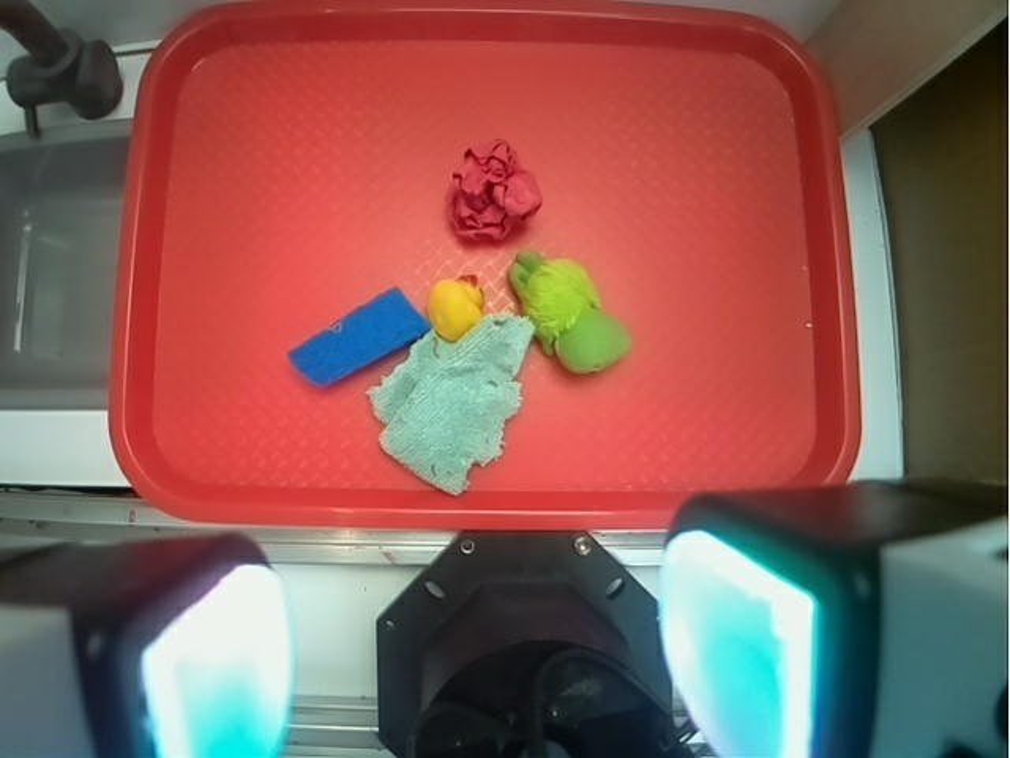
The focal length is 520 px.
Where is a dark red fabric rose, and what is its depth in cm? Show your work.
Pixel: (493, 190)
Endpoints: (450, 223), (521, 168)
Apparent size = √((521 - 450)² + (223 - 168)²) = 90 px
Real size ≈ 4.6 cm
Depth = focal length × real size / apparent size = 520 × 4.6 / 90 = 26.6 cm
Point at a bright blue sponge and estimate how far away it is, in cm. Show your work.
Pixel: (360, 337)
Endpoints: (302, 375), (414, 308)
Apparent size = √((414 - 302)² + (375 - 308)²) = 131 px
Real size ≈ 6.9 cm
Depth = focal length × real size / apparent size = 520 × 6.9 / 131 = 27.4 cm
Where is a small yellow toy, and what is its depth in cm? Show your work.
Pixel: (455, 308)
Endpoints: (426, 313), (484, 305)
Apparent size = √((484 - 426)² + (313 - 305)²) = 59 px
Real size ≈ 3.0 cm
Depth = focal length × real size / apparent size = 520 × 3.0 / 59 = 26.4 cm
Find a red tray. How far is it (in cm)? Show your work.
Pixel: (709, 318)
Endpoints: (119, 264), (849, 264)
Apparent size = 849 - 119 = 730 px
Real size ≈ 40.9 cm
Depth = focal length × real size / apparent size = 520 × 40.9 / 730 = 29.1 cm
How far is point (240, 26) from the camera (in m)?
0.289
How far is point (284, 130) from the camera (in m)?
0.294
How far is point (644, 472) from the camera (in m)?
0.286
